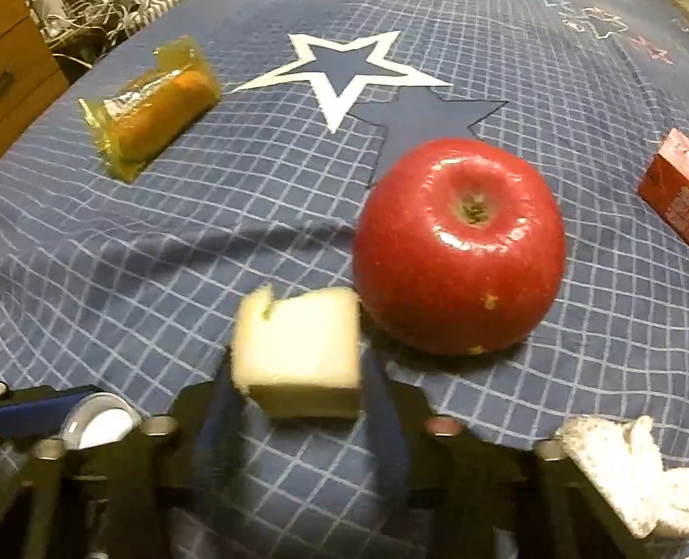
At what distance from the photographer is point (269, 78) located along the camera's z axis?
24.5cm

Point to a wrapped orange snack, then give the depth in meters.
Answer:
(155,112), 0.198 meters

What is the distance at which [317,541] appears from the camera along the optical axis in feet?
0.34

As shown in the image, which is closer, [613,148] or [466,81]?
[613,148]

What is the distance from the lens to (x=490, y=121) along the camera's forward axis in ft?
0.68

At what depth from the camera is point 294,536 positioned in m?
0.10

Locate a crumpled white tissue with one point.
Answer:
(648, 483)

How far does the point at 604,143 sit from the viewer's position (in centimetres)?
19.4

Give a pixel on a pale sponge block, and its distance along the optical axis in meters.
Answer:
[301,352], 0.096 meters

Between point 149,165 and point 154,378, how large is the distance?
0.14 m

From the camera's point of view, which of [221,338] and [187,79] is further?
[187,79]

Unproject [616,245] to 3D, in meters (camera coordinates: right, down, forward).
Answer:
(0.143, -0.015, 0.156)

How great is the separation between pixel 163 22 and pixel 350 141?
372 mm

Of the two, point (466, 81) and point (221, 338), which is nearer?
point (221, 338)

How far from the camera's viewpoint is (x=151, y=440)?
69 millimetres

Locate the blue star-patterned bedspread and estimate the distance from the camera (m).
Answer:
(119,270), 0.161 m

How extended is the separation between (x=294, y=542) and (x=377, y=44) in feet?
1.08

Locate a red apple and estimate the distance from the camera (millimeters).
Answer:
(460, 246), 102 millimeters

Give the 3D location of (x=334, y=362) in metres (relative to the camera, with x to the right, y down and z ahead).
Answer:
(-0.002, 0.021, 0.095)

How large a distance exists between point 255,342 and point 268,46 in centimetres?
28.7

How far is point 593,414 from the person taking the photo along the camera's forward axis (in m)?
0.12

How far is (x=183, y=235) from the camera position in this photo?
167 millimetres
